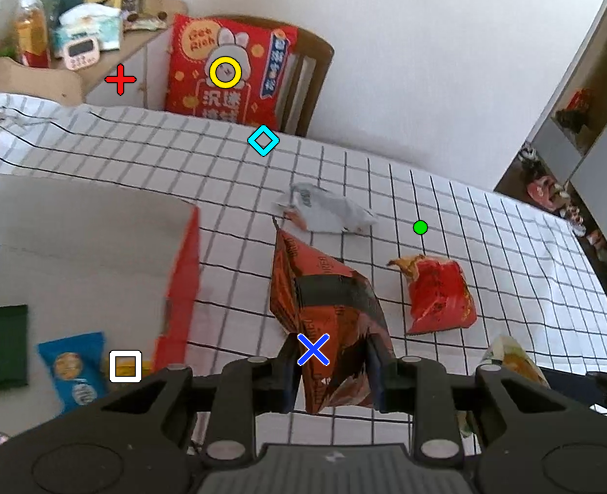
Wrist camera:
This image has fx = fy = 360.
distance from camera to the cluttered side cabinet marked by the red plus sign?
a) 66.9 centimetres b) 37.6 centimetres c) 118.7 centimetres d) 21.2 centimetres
a) 66.9 centimetres
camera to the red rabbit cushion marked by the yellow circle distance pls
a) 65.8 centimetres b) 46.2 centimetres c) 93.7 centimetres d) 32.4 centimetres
c) 93.7 centimetres
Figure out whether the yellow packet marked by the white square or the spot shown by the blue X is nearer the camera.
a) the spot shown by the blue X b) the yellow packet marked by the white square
a) the spot shown by the blue X
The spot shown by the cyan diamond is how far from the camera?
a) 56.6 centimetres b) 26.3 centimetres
a) 56.6 centimetres
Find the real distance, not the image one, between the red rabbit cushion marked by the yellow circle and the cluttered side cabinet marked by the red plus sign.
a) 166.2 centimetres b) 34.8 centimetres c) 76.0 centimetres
b) 34.8 centimetres
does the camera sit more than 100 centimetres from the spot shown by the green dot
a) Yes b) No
b) No
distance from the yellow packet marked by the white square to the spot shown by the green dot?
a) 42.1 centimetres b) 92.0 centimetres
a) 42.1 centimetres
